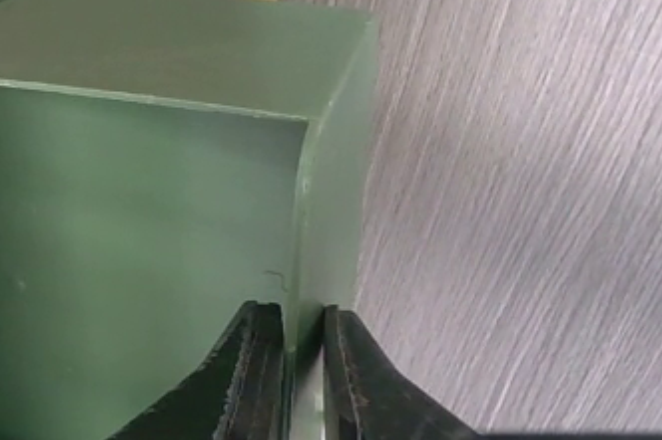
**Is the green box at column 82, row 170 left or right of the robot hand?**
left

**gripper pushed 3 cm where it points... still short of the green box at column 82, row 170?**
Yes

